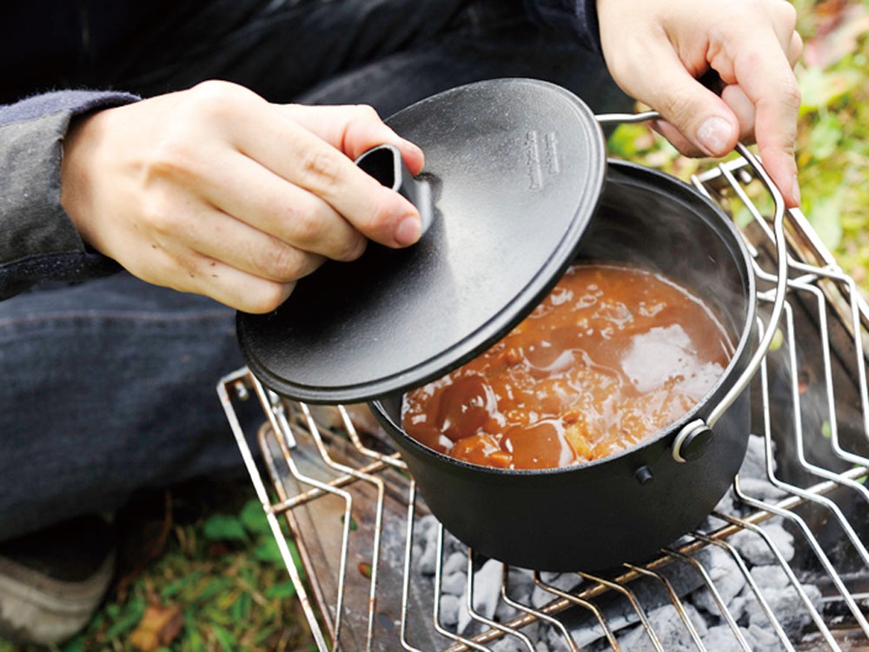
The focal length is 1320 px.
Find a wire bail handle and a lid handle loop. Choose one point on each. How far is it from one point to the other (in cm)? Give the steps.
Wire bail handle: at (780, 289), depth ≈ 54.1 cm
Lid handle loop: at (398, 178), depth ≈ 52.0 cm
Gap across the image ≈ 16.2 cm
Depth gap = 54.1 - 52.0 = 2.1 cm
Distance = √(gap across the image² + depth gap²) = √(16.2² + 2.1²) = 16.3 cm
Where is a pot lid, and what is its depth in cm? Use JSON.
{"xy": [459, 259], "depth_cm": 52.8}
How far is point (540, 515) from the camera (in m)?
0.576
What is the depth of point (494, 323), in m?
0.504
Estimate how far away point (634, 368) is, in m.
0.653
